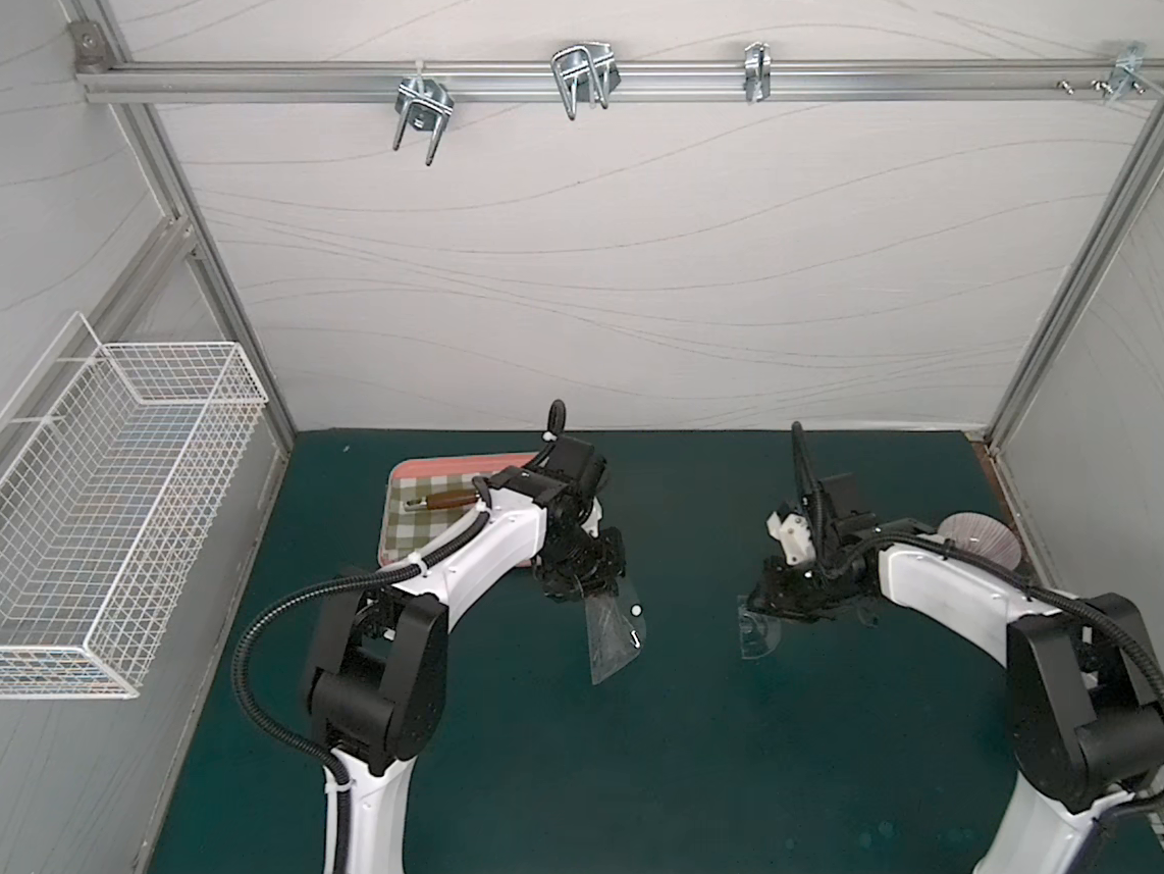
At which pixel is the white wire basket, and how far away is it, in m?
(53, 555), 0.693 m
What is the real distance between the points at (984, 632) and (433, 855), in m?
0.621
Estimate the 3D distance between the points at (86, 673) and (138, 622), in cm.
5.3
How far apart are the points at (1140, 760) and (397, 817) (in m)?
0.557
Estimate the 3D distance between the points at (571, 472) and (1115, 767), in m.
0.524
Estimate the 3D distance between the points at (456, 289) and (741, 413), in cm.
49.5
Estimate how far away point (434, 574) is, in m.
0.576
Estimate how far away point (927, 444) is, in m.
1.259
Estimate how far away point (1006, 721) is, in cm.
54.9
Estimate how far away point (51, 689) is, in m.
0.602
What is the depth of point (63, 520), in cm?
71.4
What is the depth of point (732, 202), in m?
0.966
